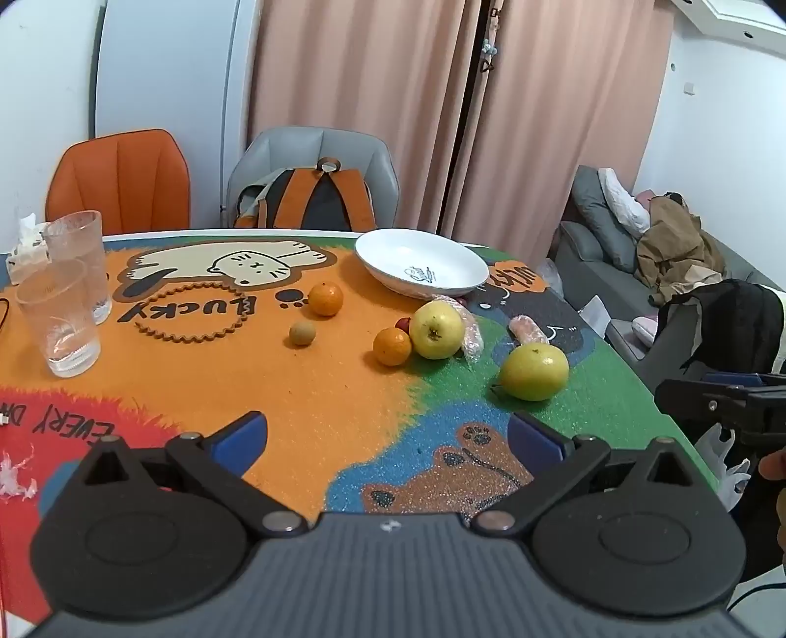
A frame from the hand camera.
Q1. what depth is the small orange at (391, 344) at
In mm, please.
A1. 361 millimeters

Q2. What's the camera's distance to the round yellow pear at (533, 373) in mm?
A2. 340 millimeters

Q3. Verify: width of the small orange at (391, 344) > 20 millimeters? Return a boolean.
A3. True

